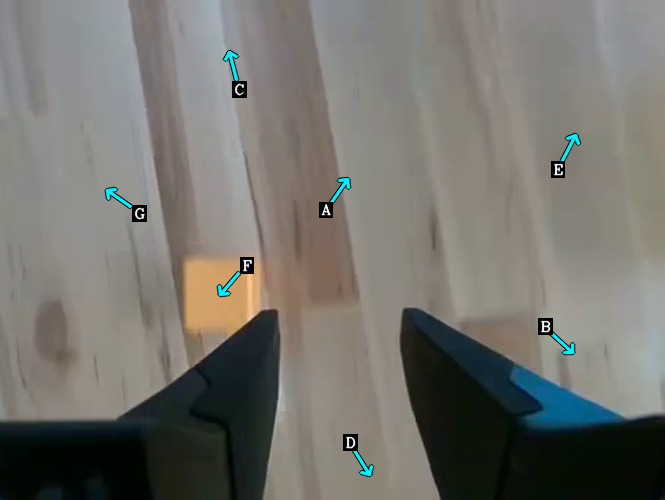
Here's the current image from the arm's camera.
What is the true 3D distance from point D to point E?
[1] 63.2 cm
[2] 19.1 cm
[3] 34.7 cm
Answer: 2
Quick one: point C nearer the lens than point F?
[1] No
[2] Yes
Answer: 1
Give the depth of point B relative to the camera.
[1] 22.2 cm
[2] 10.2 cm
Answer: 1
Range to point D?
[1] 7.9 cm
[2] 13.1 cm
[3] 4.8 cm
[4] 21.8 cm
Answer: 4
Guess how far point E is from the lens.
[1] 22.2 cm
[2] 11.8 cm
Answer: 1
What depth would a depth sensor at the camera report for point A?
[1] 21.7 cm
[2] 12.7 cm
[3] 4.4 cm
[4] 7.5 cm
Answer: 1
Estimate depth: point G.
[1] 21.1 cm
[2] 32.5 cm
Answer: 1
